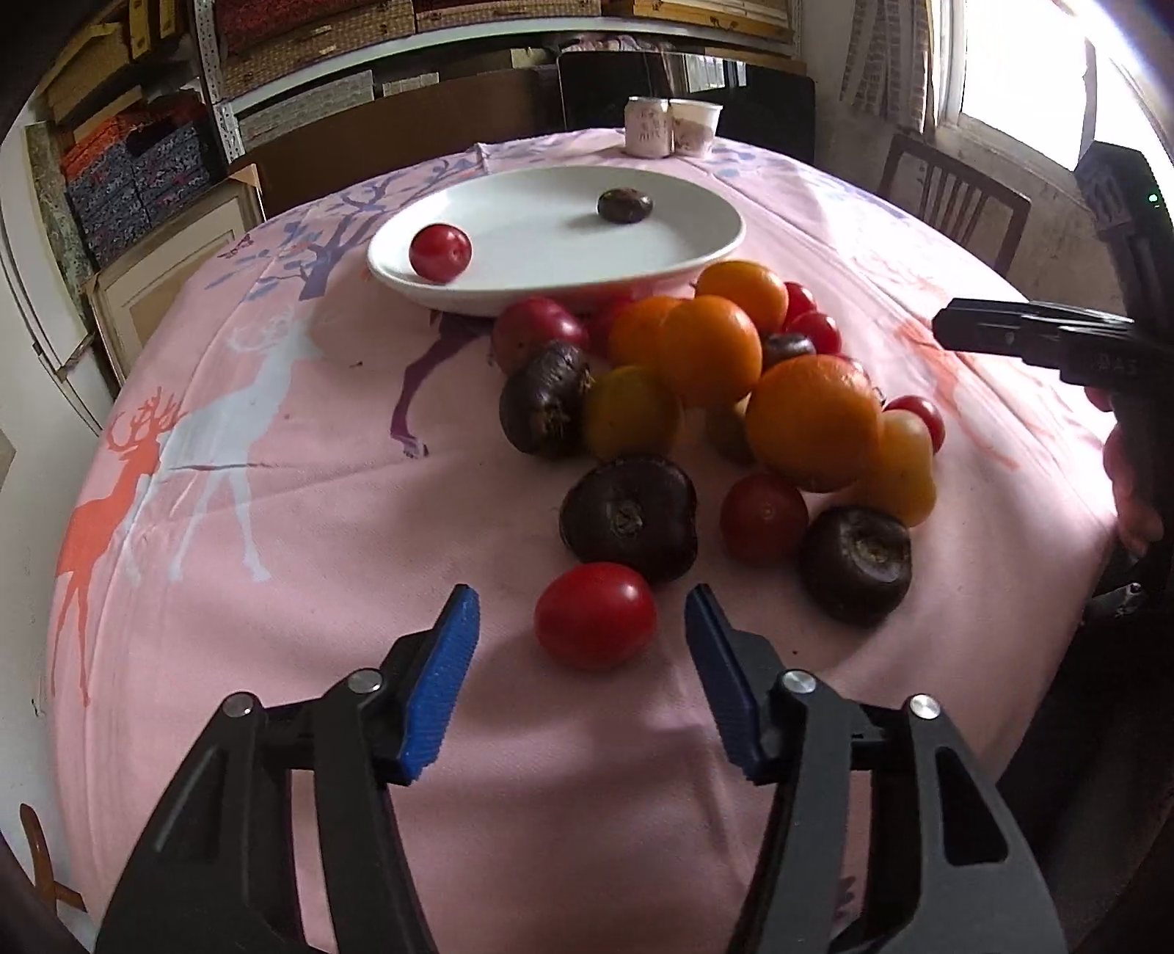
Prompt: If depth keying removed only the more distant of the paper cup and the red tomato at pixel 596,614, would the red tomato at pixel 596,614 disappear from the picture?
Response: No.

Prompt: A shout from the camera bounces off each object. Which of the paper cup or the dark fruit at pixel 633,511 sends its echo back slower?
Response: The paper cup.

